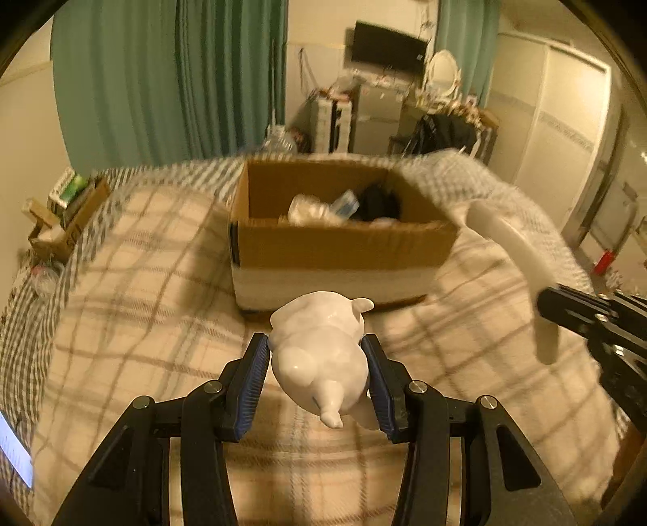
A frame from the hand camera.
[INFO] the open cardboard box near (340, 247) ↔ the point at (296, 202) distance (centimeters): 12
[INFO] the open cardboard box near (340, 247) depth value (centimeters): 20
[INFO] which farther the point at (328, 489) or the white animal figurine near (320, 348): point at (328, 489)
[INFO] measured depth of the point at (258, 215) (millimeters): 354
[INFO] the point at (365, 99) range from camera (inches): 61
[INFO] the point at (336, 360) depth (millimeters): 88
